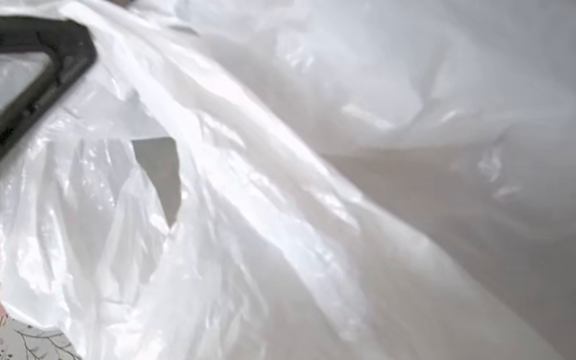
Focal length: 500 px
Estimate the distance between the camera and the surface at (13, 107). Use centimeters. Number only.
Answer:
15.8
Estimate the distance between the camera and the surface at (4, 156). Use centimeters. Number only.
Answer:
16.1
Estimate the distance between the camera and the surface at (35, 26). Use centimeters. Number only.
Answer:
15.2
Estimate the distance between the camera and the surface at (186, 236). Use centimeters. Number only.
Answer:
14.0
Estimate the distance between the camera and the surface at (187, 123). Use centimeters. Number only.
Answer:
13.3
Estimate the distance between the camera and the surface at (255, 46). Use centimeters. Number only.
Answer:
14.9
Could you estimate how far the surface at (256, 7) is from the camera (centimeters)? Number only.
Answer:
14.9
